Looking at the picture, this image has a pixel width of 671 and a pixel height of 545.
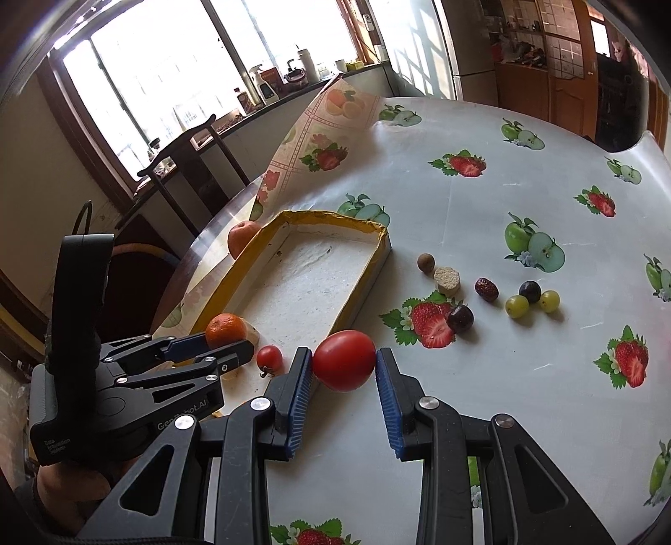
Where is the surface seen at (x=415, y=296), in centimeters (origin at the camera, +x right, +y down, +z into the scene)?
(8.4, 0.9, 29.1)

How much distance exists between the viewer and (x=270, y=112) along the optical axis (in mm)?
1099

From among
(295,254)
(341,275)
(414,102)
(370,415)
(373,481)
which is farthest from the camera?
(414,102)

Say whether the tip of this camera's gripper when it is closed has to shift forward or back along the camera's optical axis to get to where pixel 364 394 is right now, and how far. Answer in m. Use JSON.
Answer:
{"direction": "forward", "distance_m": 0.113}

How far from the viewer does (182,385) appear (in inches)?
4.37

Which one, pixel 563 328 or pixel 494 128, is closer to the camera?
pixel 563 328

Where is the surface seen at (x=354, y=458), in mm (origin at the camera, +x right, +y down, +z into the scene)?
(11, 157, 202)

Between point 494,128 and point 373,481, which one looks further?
point 494,128

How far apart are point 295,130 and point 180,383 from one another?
48.1 cm

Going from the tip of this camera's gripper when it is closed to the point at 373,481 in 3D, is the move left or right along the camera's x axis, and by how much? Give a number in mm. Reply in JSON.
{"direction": "right", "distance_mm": 27}

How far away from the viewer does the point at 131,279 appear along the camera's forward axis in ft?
3.366

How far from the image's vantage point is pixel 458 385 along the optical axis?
0.709ft

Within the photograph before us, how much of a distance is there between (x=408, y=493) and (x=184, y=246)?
4.605 feet

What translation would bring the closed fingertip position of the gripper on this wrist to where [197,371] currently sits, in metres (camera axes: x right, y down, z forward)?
(-0.088, 0.014, 0.003)

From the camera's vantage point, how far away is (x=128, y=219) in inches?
35.86

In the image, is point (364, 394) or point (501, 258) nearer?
point (364, 394)

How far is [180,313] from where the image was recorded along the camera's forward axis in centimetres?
35.2

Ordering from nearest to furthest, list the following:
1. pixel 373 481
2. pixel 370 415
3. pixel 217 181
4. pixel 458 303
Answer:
pixel 373 481 < pixel 370 415 < pixel 458 303 < pixel 217 181

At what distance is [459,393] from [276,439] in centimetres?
20.0

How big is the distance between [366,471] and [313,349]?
0.478 ft

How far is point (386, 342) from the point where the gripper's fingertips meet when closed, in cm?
14.9

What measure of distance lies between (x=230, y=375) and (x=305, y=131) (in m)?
0.458

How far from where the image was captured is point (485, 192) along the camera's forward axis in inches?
12.44

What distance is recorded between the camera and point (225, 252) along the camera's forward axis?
0.541 meters

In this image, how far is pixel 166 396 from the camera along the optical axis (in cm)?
10.3

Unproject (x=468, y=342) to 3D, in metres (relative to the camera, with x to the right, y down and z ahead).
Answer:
(0.129, 0.055, 0.238)

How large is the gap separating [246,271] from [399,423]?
1.137 feet
